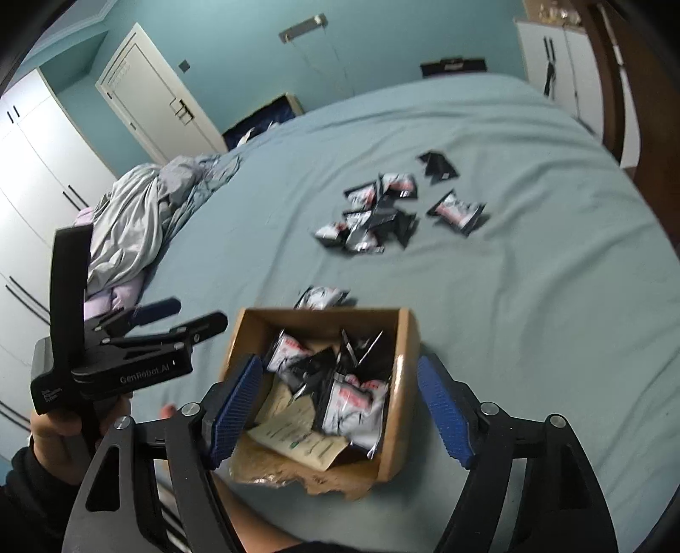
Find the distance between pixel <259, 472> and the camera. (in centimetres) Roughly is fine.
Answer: 15 centimetres or so.
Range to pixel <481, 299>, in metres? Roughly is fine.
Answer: Depth: 0.24 metres.
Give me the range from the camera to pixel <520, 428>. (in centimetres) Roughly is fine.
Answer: Looks like 6 centimetres.
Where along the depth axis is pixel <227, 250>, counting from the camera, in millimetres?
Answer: 500 millimetres or so.
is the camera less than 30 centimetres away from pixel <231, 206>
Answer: Nope.
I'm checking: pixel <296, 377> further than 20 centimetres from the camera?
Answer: Yep.
